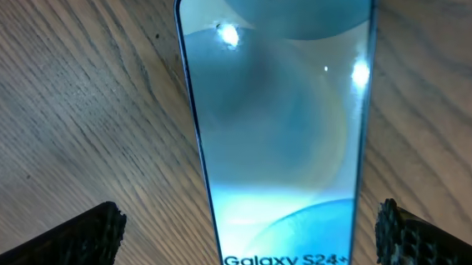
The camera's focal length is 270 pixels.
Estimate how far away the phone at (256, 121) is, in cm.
11.9
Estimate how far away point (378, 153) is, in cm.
13.4
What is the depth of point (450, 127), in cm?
12.7
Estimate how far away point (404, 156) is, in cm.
13.4
